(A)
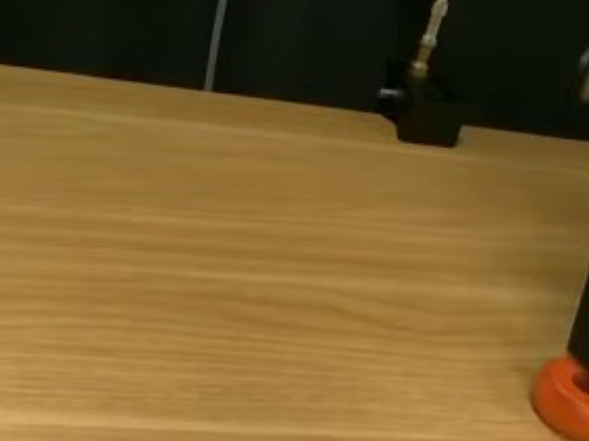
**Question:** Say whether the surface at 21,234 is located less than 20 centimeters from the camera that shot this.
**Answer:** no

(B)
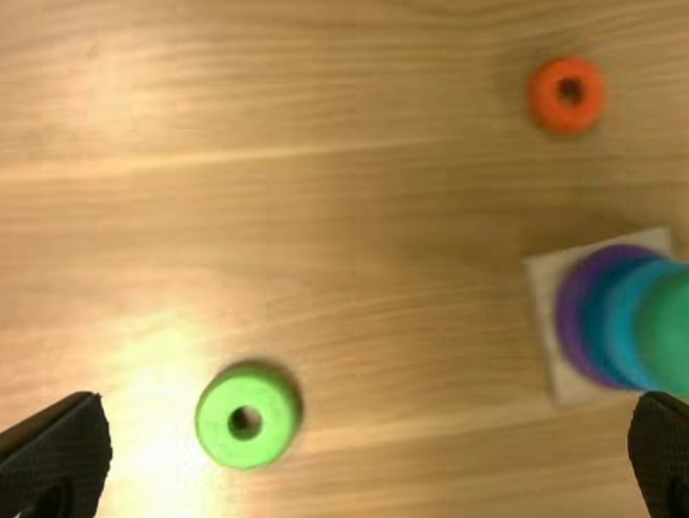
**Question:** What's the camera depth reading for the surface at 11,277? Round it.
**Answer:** approx. 30 centimeters

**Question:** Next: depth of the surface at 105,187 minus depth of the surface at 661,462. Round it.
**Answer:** approx. 23 centimeters

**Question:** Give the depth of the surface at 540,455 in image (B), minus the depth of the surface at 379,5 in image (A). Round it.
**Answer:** -38 centimeters

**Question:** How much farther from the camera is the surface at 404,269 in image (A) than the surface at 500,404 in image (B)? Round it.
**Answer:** 14 centimeters

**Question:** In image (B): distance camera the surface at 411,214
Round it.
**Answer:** approx. 31 centimeters

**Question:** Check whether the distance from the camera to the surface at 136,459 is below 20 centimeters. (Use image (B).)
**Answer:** no

